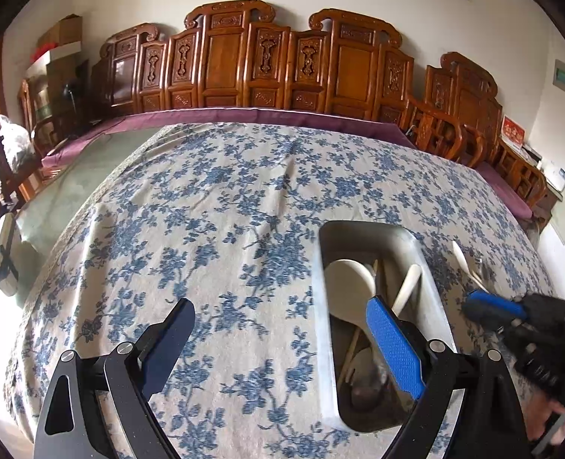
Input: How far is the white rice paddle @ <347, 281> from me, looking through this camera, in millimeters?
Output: Estimated at 213 millimeters.
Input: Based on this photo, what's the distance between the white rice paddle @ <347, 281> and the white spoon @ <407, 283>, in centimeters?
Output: About 6.8 centimeters apart.
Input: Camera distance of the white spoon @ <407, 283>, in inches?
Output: I'd estimate 8.3 inches.
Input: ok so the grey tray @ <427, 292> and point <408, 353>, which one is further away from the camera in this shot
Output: I'd go with the grey tray @ <427, 292>.
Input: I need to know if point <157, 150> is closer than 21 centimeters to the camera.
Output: no
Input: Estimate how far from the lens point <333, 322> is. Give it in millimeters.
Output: 216 millimeters from the camera.
